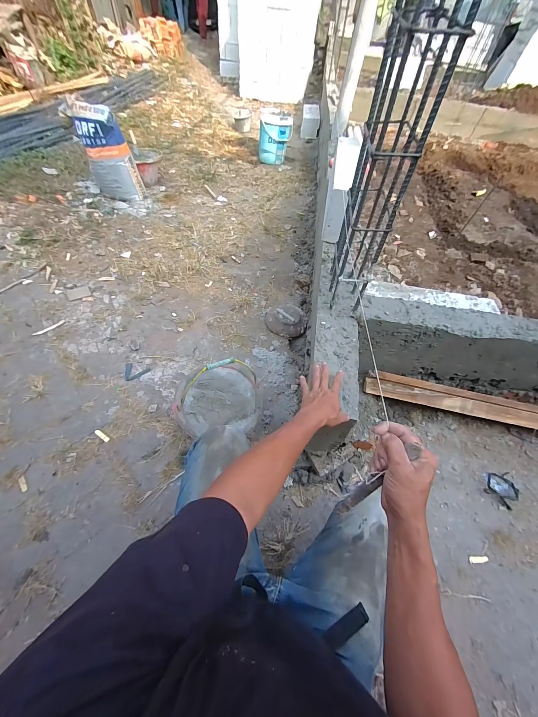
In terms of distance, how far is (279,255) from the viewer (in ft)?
5.47

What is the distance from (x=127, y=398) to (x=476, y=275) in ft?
6.12

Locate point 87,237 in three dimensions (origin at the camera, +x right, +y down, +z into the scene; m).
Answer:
(-1.061, -0.710, 1.562)

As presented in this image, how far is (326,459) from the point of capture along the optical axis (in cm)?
86.8

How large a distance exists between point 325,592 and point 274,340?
0.95m

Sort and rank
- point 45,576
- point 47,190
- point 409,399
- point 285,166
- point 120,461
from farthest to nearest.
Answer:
point 285,166, point 47,190, point 409,399, point 120,461, point 45,576

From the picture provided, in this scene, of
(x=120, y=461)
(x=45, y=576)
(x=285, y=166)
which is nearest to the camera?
(x=45, y=576)

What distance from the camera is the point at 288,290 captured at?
1.48 m

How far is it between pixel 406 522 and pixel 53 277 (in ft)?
5.67

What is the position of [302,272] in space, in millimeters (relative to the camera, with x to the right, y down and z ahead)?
(196, -501, 1554)

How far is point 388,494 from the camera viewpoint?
1.178 feet

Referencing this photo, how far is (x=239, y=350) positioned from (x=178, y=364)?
26.9 cm

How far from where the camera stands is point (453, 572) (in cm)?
75.8

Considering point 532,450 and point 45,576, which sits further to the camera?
point 532,450

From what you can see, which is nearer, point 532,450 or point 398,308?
point 398,308

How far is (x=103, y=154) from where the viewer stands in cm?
166.8

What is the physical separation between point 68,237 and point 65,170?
0.84 meters

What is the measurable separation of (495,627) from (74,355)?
5.189ft

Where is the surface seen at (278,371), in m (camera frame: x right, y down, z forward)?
(0.041, 0.054, 1.152)

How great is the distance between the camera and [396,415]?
1070 millimetres

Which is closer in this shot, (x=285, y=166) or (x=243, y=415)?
(x=243, y=415)

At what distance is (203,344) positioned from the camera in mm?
1202

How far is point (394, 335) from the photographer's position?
0.88m
